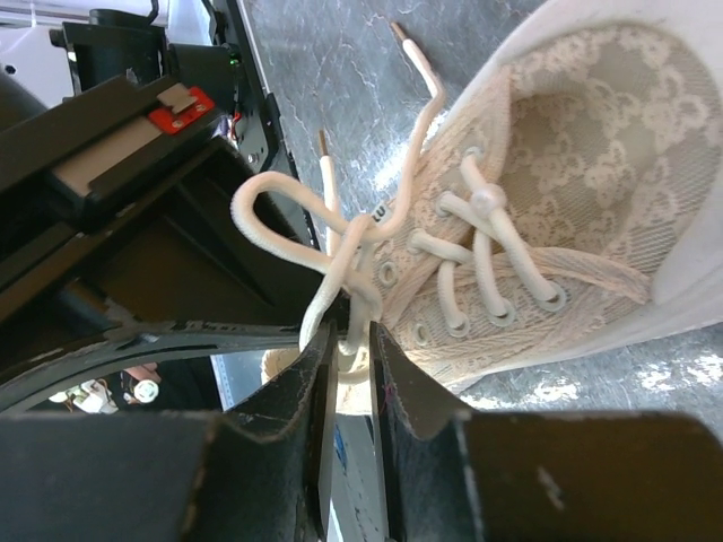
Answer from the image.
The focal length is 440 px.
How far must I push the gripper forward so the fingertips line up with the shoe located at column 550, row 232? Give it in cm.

1.3 centimetres

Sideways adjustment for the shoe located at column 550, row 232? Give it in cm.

right by 5.9 centimetres

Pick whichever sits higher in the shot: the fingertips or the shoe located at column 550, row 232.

the shoe located at column 550, row 232

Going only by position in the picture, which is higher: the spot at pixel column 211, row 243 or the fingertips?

the spot at pixel column 211, row 243

